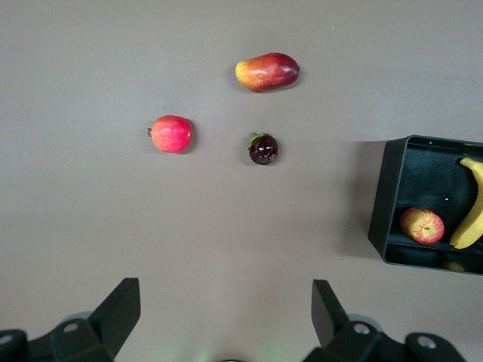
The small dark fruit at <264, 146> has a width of 6.0 cm.
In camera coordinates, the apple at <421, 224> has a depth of 56.9 cm.
